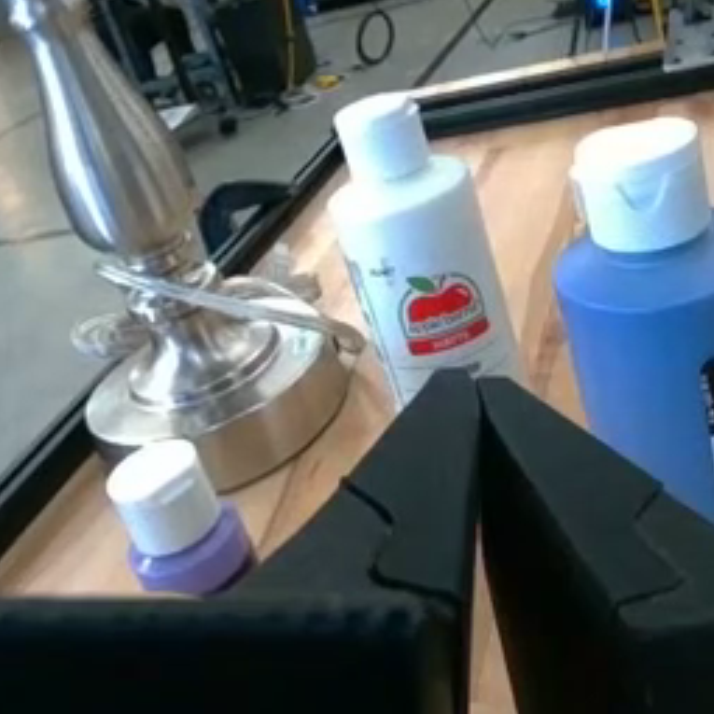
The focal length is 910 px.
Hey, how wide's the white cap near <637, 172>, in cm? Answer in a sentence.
To grasp the white cap near <637, 172>, the gripper must open about 2.9 cm.

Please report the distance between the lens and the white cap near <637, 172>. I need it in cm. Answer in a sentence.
Measured from the camera, the white cap near <637, 172> is 20.8 cm away.

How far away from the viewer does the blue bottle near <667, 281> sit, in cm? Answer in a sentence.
The z-distance from the camera to the blue bottle near <667, 281> is 21.0 cm.

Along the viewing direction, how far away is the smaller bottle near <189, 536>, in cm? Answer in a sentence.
The camera sees the smaller bottle near <189, 536> at a depth of 30.7 cm.

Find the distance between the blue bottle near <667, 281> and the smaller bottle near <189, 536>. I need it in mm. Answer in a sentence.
A string stretched from the blue bottle near <667, 281> to the smaller bottle near <189, 536> would measure 187 mm.

